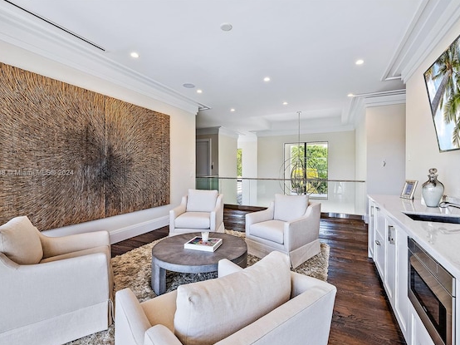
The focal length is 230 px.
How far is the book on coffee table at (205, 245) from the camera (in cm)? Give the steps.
Endpoints: (185, 243), (220, 246)
Physical span ≈ 36.0 cm
Span in pixels = √((220 − 185)² + (246 − 243)²) = 35 px
Distance = focal length × physical span ÷ span in pixels = 230 × 36.0 ÷ 35 = 236.6 cm
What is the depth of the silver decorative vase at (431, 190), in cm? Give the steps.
Endpoints: (433, 168), (433, 207)
Physical span ≈ 37.6 cm
Span in pixels = 207 − 168 = 39 px
Distance = focal length × physical span ÷ span in pixels = 230 × 37.6 ÷ 39 = 221.7 cm
